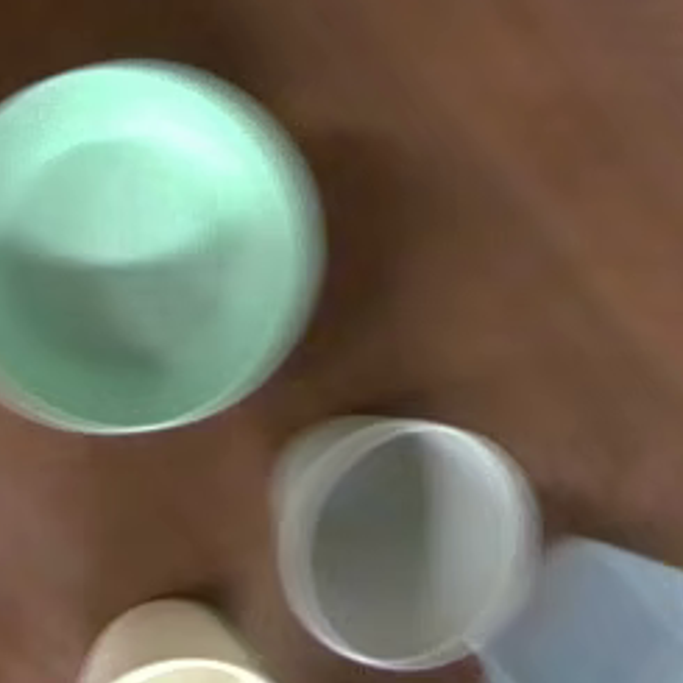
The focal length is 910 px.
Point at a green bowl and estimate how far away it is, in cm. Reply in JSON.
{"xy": [124, 243], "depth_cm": 33.5}
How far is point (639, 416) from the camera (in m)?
0.384
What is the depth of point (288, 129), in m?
0.347
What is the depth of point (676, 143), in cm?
38.1
